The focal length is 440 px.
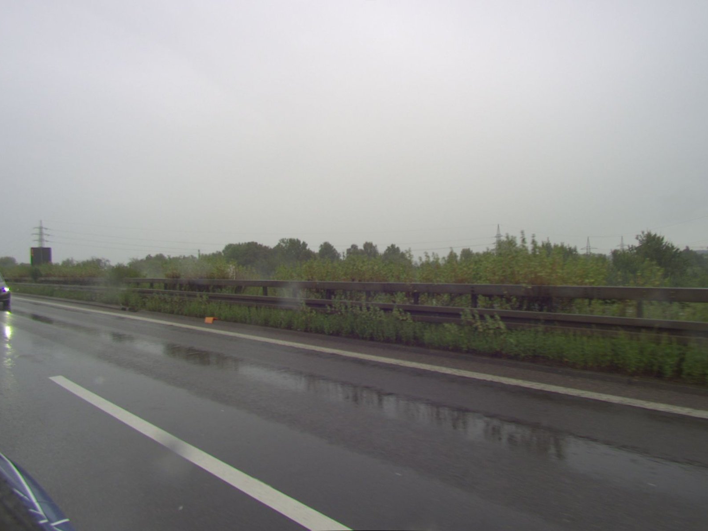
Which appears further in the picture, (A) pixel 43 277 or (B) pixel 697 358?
(A) pixel 43 277

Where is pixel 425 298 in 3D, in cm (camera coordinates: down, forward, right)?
(71, 972, 159)

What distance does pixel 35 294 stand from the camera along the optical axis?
2908 cm

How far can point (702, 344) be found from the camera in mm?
5341

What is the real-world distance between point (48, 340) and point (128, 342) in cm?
1085

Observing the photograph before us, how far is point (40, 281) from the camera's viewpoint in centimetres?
2968

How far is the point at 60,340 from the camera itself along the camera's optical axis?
10039 mm

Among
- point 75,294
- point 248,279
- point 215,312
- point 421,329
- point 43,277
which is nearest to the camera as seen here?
point 421,329

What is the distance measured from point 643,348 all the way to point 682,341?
451 millimetres

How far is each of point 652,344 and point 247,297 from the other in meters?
9.70

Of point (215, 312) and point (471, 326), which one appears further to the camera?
point (215, 312)

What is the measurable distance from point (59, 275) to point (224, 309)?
20.3 m

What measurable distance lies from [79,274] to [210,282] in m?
14.6

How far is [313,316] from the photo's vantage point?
34.7 feet

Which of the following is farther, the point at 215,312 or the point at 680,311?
the point at 215,312

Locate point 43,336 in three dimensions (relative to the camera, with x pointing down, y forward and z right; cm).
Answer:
(166, 1106, -751)

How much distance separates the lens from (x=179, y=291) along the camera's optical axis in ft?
54.8

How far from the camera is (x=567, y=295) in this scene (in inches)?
262

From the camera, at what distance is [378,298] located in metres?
9.83

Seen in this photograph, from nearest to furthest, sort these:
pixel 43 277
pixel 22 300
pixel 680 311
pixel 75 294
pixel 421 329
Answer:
1. pixel 680 311
2. pixel 421 329
3. pixel 75 294
4. pixel 22 300
5. pixel 43 277

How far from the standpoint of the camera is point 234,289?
44.8ft

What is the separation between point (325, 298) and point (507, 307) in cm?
433

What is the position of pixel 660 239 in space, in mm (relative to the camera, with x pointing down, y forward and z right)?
(-2269, 38287, 27494)
